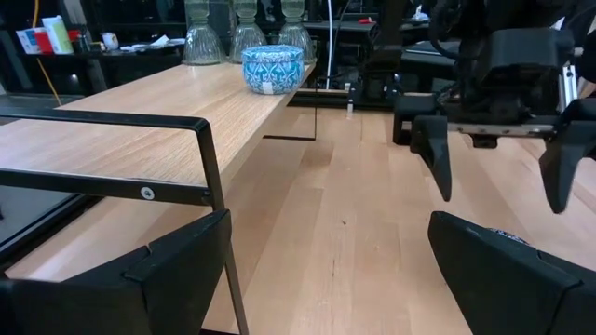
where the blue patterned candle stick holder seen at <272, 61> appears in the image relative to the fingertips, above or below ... above
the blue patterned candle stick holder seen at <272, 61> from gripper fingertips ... 24 centimetres
